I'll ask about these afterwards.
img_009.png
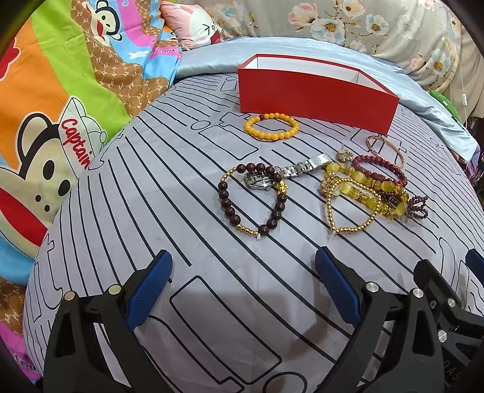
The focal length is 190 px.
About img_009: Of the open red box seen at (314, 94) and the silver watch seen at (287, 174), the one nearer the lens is the silver watch.
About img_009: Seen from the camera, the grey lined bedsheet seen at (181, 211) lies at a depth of 0.145 m.
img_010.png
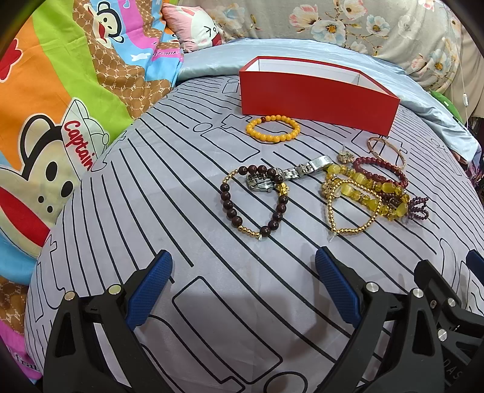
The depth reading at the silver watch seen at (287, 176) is 0.163 m.
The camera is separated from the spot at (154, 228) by 0.139 m.
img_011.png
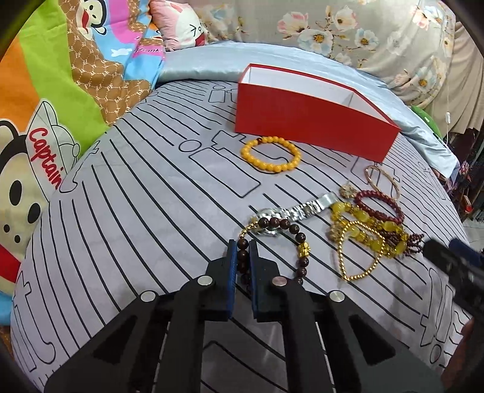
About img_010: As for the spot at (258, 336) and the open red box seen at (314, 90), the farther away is the open red box seen at (314, 90).
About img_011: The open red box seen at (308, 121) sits 0.199 m from the camera.
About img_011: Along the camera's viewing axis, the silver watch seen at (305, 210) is 0.151 m out.
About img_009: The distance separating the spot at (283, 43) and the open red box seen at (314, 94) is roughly 0.826 m.
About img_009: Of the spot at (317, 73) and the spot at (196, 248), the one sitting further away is the spot at (317, 73).
